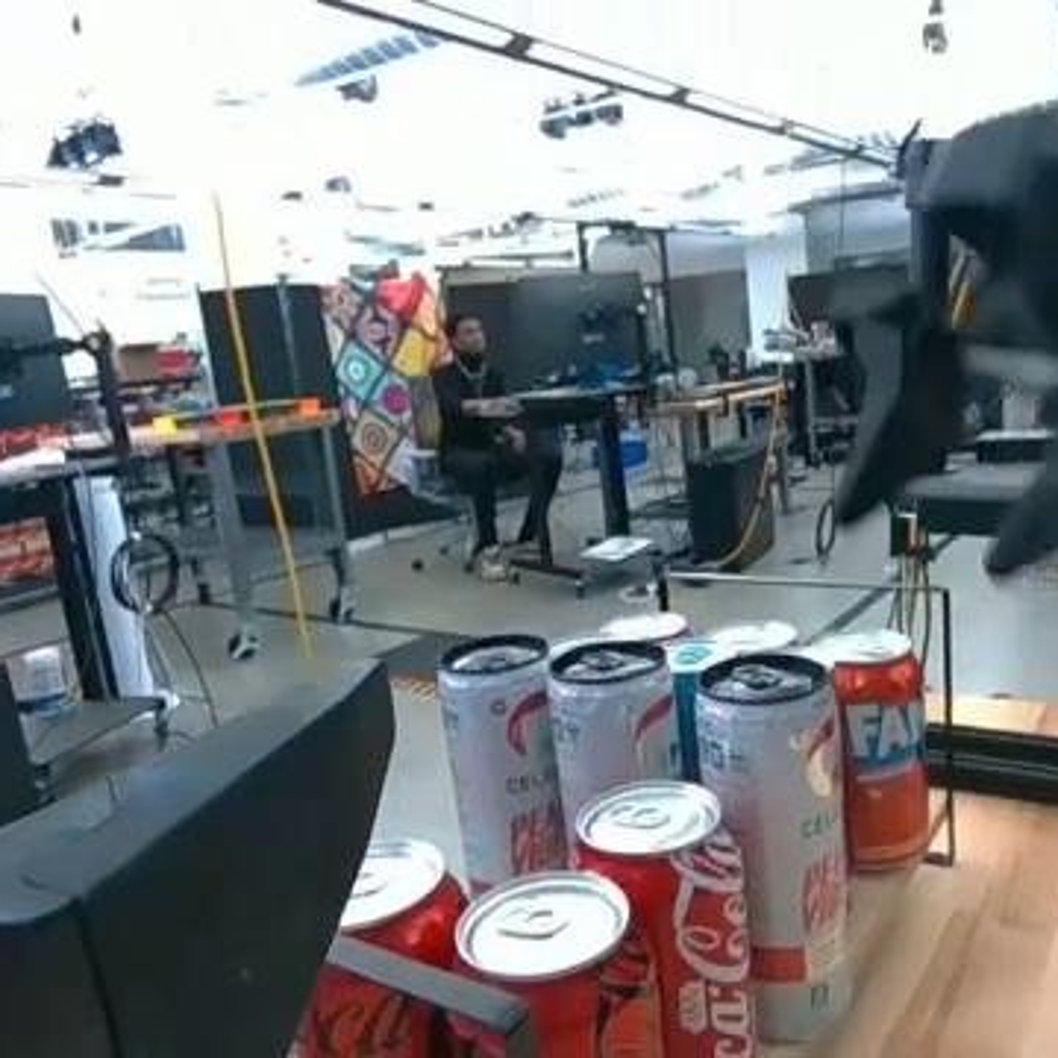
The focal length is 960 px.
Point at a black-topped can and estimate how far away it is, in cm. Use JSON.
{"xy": [609, 677], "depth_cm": 41.6}
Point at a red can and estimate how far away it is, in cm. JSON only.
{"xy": [395, 894], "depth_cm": 31.9}
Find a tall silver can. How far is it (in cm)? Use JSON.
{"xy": [768, 692], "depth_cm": 38.8}
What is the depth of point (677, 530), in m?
4.91
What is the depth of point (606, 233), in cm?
551.5
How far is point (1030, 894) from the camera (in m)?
0.56
